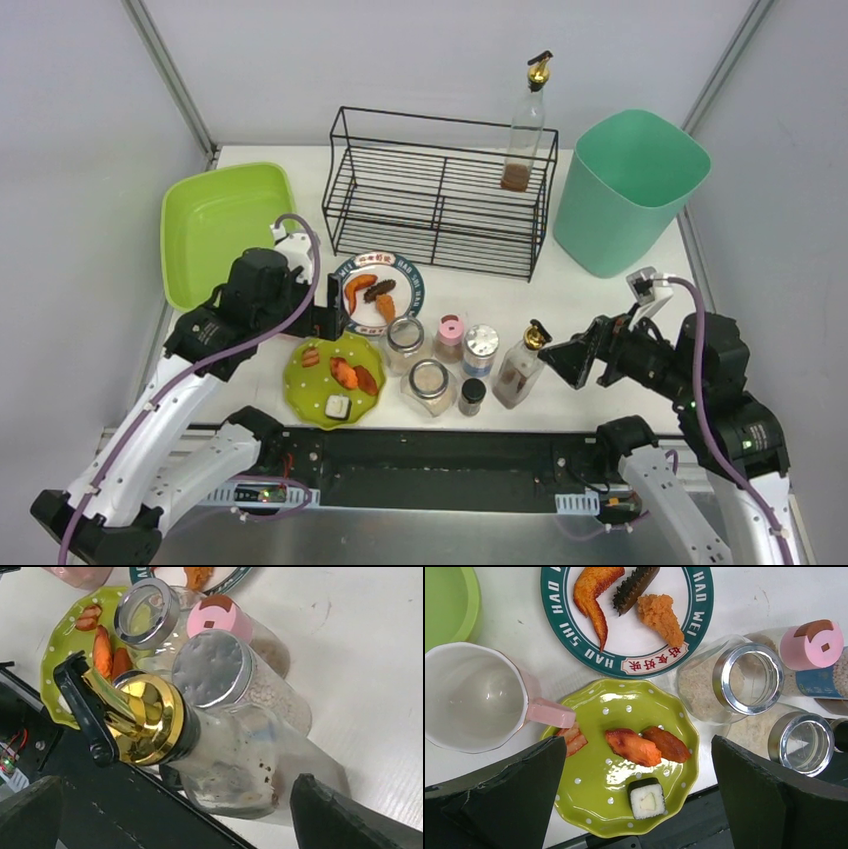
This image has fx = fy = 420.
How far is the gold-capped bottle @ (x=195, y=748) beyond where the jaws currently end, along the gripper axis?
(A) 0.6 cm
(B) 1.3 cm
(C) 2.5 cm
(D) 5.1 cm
C

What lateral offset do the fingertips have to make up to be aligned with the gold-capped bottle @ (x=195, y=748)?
right 0.7 cm

